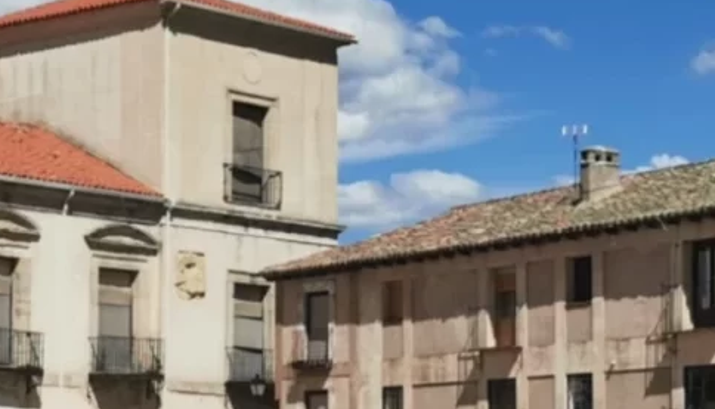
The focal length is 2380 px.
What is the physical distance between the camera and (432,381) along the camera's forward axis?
160ft

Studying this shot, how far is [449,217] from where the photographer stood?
2056 inches

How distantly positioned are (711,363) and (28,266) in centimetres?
1387

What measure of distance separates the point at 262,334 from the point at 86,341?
17.8 ft

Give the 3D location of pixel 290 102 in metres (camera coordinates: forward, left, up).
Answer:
(54.11, 1.53, 2.31)

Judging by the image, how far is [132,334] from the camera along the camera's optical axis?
49.5 metres

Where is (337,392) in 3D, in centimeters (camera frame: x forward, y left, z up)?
(5080, 42, -400)

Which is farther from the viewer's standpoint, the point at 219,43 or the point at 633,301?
the point at 219,43

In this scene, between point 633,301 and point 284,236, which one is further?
point 284,236

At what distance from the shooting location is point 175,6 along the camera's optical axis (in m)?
50.9

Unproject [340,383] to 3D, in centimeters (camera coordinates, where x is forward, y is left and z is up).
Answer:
(5078, 36, -381)

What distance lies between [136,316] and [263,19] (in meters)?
7.73

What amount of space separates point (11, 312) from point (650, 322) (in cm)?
1269

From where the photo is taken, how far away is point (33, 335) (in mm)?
47063

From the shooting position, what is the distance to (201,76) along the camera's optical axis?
170ft

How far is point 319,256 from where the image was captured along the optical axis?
171 ft

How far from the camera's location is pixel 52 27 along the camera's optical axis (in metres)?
53.4

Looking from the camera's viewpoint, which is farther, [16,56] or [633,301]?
[16,56]

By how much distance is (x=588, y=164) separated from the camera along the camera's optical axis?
159ft

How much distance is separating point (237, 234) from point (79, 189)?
4.94 metres

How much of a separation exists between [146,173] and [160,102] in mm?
1538
